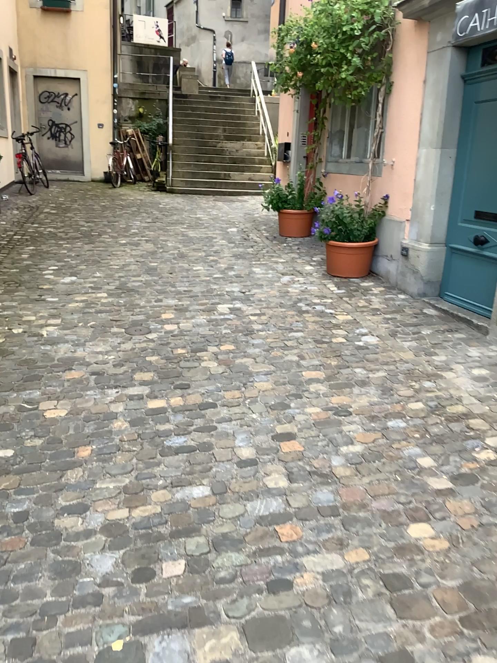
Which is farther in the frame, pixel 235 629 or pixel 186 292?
pixel 186 292

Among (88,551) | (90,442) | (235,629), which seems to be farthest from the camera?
(90,442)

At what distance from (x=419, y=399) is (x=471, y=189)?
2.15m

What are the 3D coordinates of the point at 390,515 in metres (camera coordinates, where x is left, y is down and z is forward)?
(-0.57, 0.75, 2.18)

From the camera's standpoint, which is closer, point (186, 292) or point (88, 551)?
point (88, 551)

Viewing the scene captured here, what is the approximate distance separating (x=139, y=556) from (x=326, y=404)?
1.41 meters

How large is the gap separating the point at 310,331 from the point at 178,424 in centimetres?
158

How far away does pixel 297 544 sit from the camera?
203cm

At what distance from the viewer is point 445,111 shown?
4.93m

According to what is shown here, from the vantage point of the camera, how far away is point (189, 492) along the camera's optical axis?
2.31 m

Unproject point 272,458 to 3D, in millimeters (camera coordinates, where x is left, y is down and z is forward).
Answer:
(-112, 618, 2549)

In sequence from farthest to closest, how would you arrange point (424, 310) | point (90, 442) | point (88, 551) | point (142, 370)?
point (424, 310), point (142, 370), point (90, 442), point (88, 551)

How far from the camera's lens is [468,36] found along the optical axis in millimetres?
3094

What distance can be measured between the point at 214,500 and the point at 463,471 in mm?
1112

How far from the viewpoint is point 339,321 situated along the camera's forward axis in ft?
14.1

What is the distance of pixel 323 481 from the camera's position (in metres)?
2.39

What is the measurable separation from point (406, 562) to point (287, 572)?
42 centimetres

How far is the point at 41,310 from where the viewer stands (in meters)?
4.28

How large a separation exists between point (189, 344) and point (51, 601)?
217 cm

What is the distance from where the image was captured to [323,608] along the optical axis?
1.75 meters

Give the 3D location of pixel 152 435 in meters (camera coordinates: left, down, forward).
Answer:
(0.47, 0.54, 2.72)

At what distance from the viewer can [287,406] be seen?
3.02 metres

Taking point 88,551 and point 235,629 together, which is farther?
point 88,551
